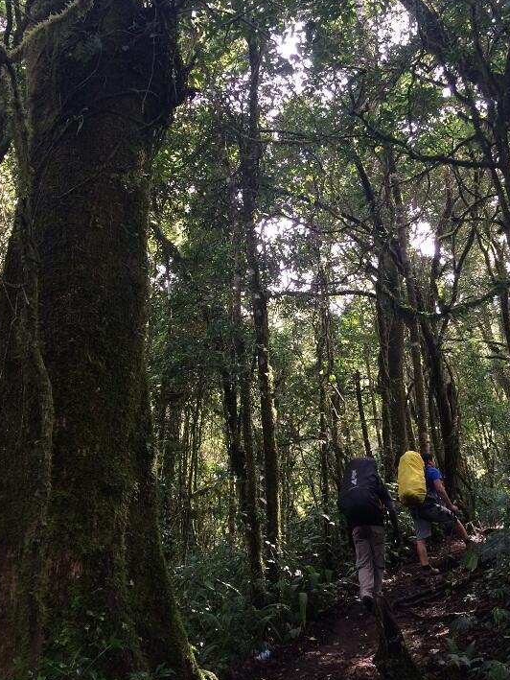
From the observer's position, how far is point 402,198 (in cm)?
1366

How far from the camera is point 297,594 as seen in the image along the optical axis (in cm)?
758

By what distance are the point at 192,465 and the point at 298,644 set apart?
4.87m

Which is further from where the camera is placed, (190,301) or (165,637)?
(190,301)

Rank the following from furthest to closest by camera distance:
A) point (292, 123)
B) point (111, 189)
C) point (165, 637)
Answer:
point (292, 123) → point (111, 189) → point (165, 637)

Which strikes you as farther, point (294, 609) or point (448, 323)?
point (448, 323)

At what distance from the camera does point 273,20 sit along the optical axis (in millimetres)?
6581

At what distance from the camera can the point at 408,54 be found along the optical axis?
7.90 metres

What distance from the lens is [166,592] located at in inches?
141

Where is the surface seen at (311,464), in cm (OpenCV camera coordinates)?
(164, 362, 1623)

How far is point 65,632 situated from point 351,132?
26.0 feet

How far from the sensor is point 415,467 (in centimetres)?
833

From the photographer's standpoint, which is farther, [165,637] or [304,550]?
[304,550]

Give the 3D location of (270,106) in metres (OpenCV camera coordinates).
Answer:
(0.28, -4.11, 9.72)

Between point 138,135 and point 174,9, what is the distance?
1.39 m

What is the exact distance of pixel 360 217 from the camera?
13.6 metres

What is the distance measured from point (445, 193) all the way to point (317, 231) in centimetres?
622

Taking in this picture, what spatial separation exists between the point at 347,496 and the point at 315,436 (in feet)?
14.6

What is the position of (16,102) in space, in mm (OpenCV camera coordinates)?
(-1217, -1215, 2840)

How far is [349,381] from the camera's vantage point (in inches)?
675

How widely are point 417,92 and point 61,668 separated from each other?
9.02m

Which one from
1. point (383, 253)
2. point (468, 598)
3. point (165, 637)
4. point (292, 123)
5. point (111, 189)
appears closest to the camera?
point (165, 637)

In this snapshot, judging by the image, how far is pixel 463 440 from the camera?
19065mm
